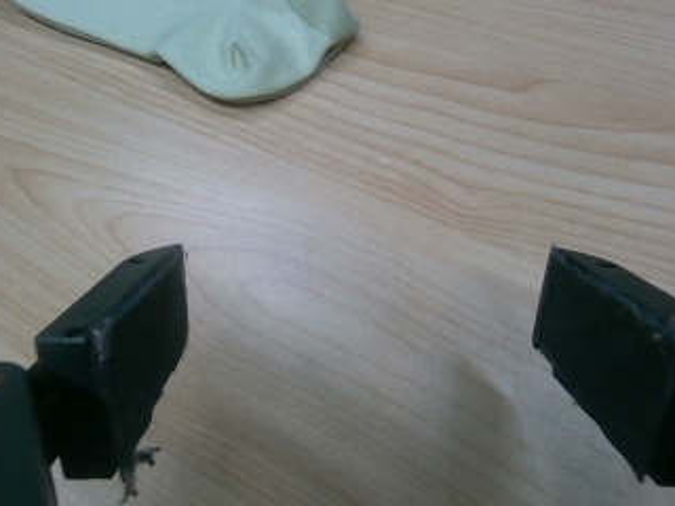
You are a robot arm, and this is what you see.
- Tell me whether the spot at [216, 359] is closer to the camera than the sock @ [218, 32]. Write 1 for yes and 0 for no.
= 1
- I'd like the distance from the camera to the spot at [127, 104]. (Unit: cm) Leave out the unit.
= 17.4
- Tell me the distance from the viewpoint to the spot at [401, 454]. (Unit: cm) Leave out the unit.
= 10.6
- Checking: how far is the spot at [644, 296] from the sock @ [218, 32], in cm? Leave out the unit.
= 17.9
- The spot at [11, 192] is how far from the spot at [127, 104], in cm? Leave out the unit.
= 5.3
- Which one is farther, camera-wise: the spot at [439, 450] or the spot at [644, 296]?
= spot at [439, 450]
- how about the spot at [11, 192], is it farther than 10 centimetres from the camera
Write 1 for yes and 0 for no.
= 1
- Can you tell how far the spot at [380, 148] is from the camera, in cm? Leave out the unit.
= 16.0
